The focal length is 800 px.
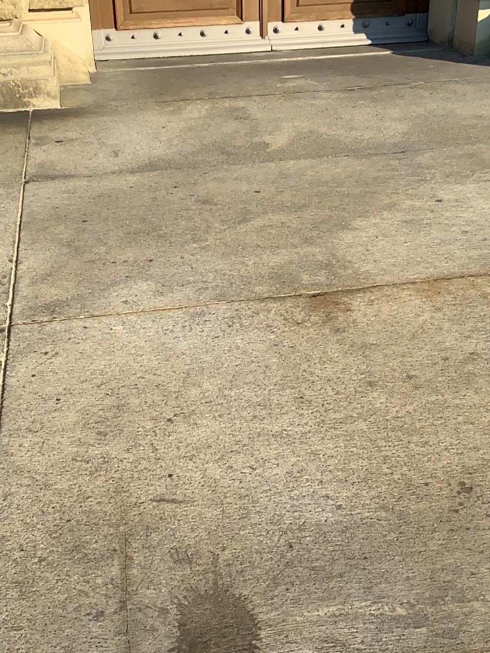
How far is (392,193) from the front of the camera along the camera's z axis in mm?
3362

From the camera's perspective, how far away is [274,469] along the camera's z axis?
179cm

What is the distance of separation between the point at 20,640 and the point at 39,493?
1.29 ft

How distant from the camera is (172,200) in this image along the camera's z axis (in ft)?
10.8

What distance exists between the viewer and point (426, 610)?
1429 millimetres

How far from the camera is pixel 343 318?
242cm

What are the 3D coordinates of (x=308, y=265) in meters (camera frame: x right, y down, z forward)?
(0.22, -0.21, 2.74)

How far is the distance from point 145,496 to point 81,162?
2.39 m

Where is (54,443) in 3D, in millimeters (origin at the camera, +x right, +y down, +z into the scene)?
(-444, 273, 1875)

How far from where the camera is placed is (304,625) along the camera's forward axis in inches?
55.3

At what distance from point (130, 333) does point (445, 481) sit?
1017 mm

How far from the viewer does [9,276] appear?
2697mm

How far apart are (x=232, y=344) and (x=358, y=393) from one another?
16.2 inches

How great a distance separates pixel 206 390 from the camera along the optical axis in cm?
207

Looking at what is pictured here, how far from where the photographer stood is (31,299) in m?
2.54

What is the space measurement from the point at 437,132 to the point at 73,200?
2057mm

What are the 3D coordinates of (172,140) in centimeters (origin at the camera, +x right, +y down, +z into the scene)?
(-37, -95, 406)

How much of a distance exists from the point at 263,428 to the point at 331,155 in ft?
7.36
